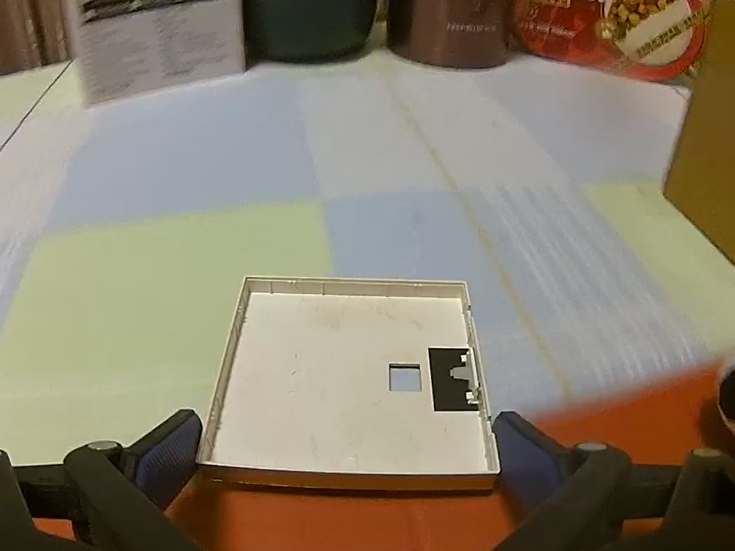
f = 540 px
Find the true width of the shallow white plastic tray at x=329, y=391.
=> approximately 87 mm
